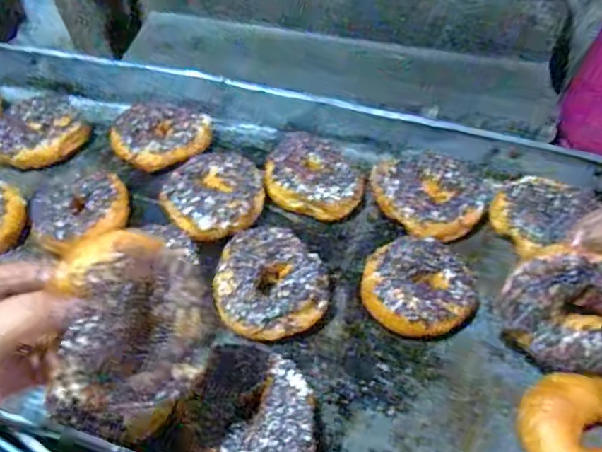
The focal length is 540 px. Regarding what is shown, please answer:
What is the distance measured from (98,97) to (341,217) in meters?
0.32

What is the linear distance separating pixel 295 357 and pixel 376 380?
68 millimetres

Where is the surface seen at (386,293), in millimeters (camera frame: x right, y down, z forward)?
(68, 57, 466)

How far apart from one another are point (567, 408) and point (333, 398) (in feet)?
0.56

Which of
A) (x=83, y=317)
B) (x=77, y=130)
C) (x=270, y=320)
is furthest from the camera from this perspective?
(x=77, y=130)

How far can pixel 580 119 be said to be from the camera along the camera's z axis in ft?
4.82

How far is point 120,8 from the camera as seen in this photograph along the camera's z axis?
5.301 ft

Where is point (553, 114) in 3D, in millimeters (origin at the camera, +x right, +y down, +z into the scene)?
(605, -269, 1433)

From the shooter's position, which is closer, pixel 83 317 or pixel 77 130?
pixel 83 317

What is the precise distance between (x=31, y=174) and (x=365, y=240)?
1.172 feet

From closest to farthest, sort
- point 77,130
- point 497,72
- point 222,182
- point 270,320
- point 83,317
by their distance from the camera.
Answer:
point 83,317 < point 270,320 < point 222,182 < point 77,130 < point 497,72

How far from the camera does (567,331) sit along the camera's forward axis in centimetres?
43.2

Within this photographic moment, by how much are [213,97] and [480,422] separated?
0.42 metres

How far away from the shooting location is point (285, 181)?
0.52m

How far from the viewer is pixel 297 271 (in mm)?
462

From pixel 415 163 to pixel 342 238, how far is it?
119 millimetres

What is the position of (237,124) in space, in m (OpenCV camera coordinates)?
(-0.077, -0.116, 0.617)

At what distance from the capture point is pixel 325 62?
1.57 metres

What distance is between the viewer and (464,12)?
4.832 feet

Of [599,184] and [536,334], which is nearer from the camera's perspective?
[536,334]

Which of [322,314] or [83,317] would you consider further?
[322,314]

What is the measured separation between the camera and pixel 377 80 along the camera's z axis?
5.164 feet

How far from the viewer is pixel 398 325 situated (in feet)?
1.50
